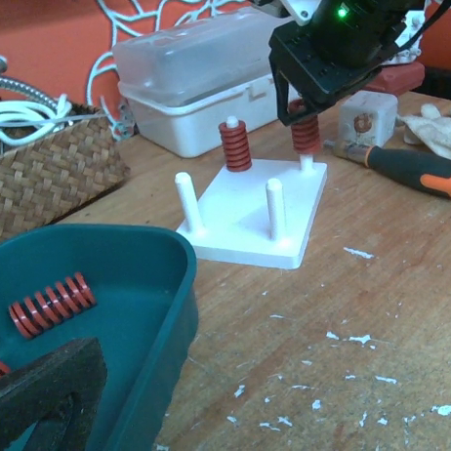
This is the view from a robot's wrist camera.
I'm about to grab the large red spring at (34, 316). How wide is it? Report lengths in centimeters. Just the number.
2.6
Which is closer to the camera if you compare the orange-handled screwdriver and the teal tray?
teal tray
